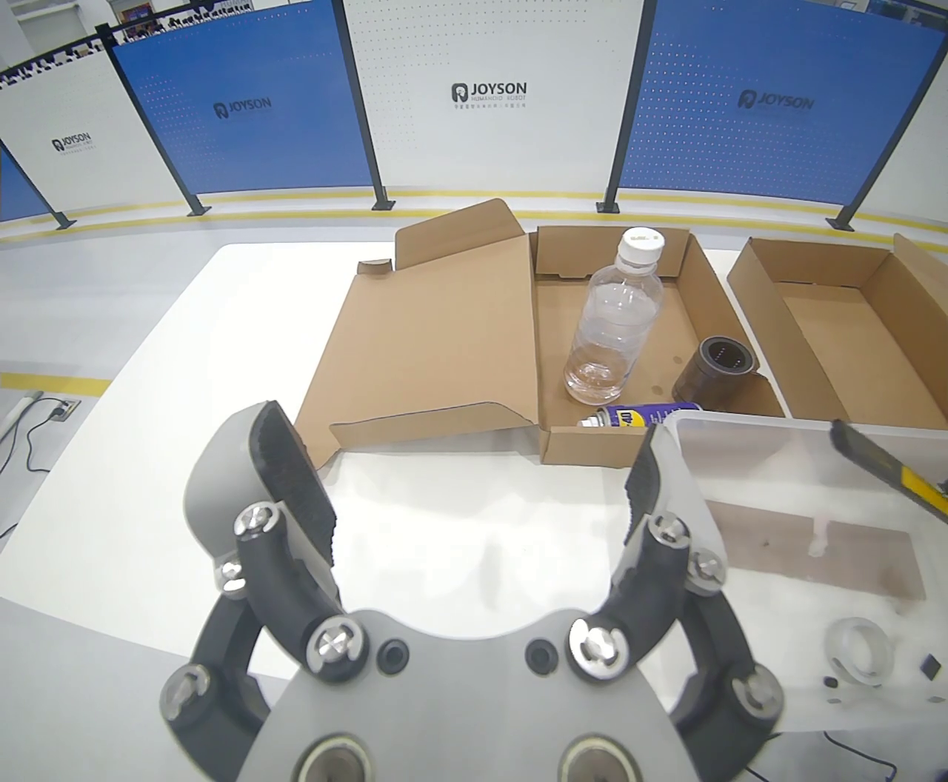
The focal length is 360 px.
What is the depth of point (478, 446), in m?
0.373
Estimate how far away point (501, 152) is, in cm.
205.1
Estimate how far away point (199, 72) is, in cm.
184.9
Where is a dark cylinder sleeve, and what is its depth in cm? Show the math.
Pixel: (722, 362)
Edge pixels: (690, 359), (735, 389)
Size in the image = √((735 − 690)² + (389 − 359)²) = 54 px
Actual size ≈ 5.0 cm
Distance from the camera = focal length × actual size / size in the image = 360 × 5.0 / 54 = 33.3 cm
